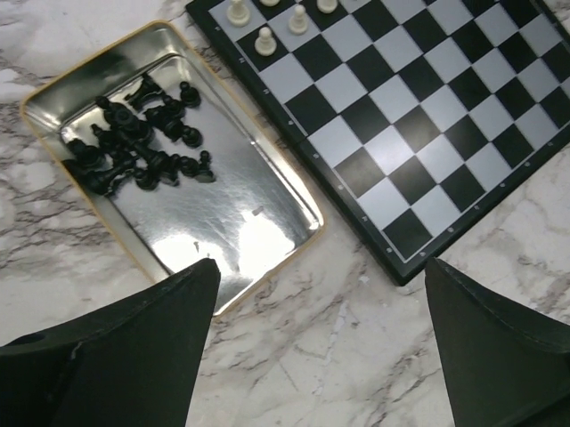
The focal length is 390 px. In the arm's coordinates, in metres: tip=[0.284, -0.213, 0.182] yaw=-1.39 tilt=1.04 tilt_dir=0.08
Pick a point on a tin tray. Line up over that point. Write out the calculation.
Tin tray: at (242, 220)
Spot straight below the gripper: (293, 274)
Error right in the picture ≈ -0.041 m
Error up in the picture ≈ 0.042 m
Picture right, in the arm's axes = (cos(yaw), sin(yaw)) = (cos(-1.39), sin(-1.39)) = (0.180, -0.984)
Picture up, in the arm's axes = (-sin(yaw), cos(yaw)) = (0.984, 0.180)
Move = error right × picture right + error up × picture up = -0.041 × (0.180, -0.984) + 0.042 × (0.984, 0.180) = (0.034, 0.048) m
Target = tip + move = (0.284, -0.213) + (0.034, 0.048) = (0.318, -0.165) m
Distance to move = √(0.034² + 0.048²) = 0.059 m
Lined up already (within 0.02 m)? 0.059 ≥ 0.02, so no
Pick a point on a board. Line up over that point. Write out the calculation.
Board: at (426, 97)
Spot straight below the gripper: (293, 274)
Error right in the picture ≈ 0.109 m
Error up in the picture ≈ 0.150 m
Picture right, in the arm's axes = (cos(yaw), sin(yaw)) = (cos(-1.39), sin(-1.39)) = (0.180, -0.984)
Picture up, in the arm's axes = (-sin(yaw), cos(yaw)) = (0.984, 0.180)
Move = error right × picture right + error up × picture up = 0.109 × (0.180, -0.984) + 0.150 × (0.984, 0.180) = (0.167, -0.080) m
Target = tip + move = (0.284, -0.213) + (0.167, -0.080) = (0.451, -0.293) m
Distance to move = √(0.167² + (-0.080)²) = 0.185 m
Lined up already (within 0.02 m)? 0.185 ≥ 0.02, so no
